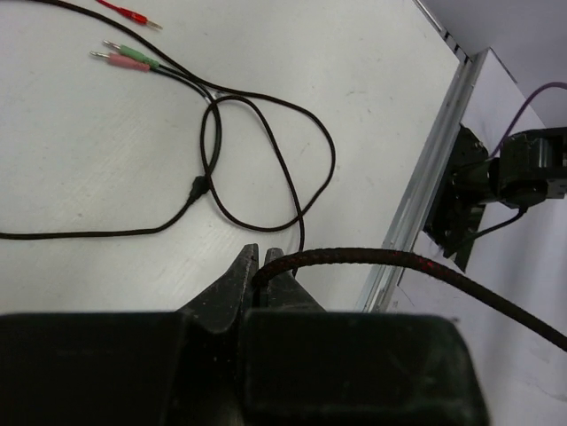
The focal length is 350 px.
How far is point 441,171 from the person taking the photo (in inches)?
20.06

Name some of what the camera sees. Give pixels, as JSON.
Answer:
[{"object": "dark braided cable", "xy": [372, 257]}]

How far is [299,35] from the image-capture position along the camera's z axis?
1.366 ft

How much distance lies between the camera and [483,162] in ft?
1.591

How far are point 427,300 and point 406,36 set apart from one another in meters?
0.386

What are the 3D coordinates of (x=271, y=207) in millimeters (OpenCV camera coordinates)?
(-6, -10, 368)

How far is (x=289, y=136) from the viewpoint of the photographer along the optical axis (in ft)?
1.281

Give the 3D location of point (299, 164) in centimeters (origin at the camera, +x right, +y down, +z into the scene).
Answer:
(2.5, -5.8, 39.3)

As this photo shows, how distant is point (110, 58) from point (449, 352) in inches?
13.76

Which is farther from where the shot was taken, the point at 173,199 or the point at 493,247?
the point at 493,247

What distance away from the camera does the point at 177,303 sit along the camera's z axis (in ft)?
1.013

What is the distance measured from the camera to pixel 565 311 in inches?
25.90

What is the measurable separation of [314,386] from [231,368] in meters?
0.035

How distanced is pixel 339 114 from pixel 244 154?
148 millimetres

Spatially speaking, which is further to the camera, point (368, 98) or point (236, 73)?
point (368, 98)

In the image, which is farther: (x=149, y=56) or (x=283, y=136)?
(x=283, y=136)

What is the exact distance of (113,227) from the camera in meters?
0.291

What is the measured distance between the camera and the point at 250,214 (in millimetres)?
355
